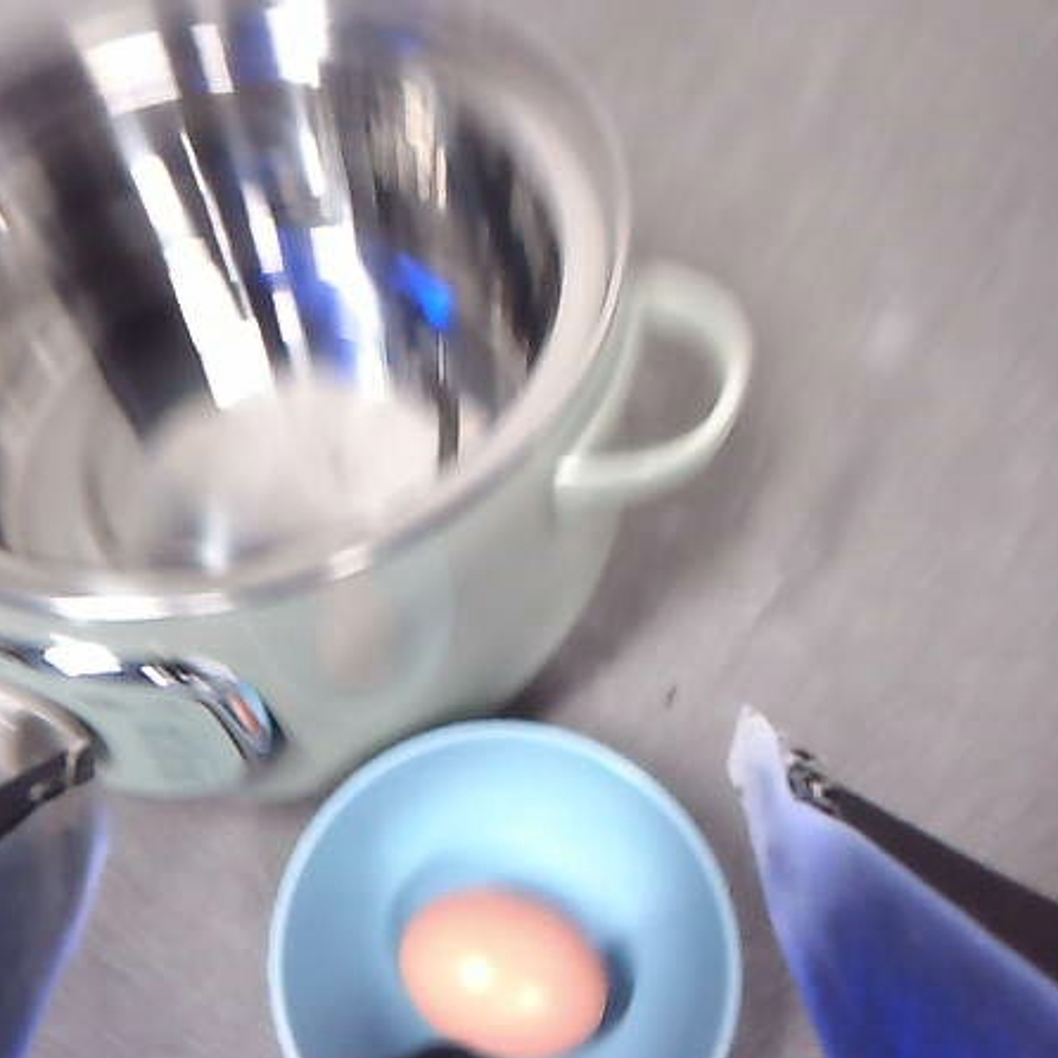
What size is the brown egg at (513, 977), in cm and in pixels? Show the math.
Actual size: about 5.9 cm
Edges: (402, 940), (604, 1007)
Size in pixels = sqrt((604 - 402)^2 + (1007 - 940)^2) = 213 px
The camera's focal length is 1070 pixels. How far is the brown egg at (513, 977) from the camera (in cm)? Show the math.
Depth = focal length * actual size / size in pixels = 1070 * 5.9 / 213 = 29.6 cm
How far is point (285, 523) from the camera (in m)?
0.39
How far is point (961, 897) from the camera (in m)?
0.07
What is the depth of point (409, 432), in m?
0.40
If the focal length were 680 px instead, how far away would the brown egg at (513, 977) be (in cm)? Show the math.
Depth = focal length * actual size / size in pixels = 680 * 5.9 / 213 = 18.8 cm
